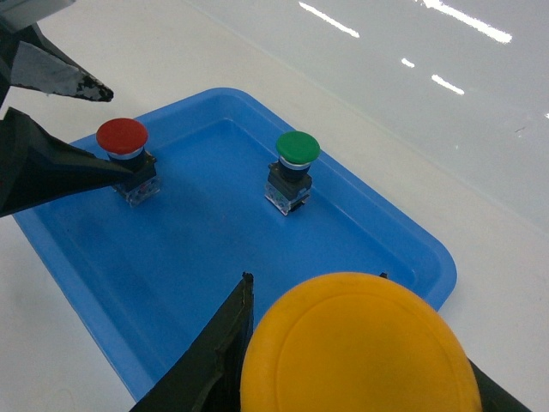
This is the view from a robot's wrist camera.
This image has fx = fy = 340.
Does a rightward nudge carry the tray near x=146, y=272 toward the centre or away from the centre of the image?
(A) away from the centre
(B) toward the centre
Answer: (B) toward the centre
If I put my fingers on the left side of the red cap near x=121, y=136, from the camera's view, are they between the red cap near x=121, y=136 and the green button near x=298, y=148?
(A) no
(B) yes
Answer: (A) no
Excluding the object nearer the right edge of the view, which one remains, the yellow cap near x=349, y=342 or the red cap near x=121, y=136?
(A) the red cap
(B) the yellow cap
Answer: (A) the red cap
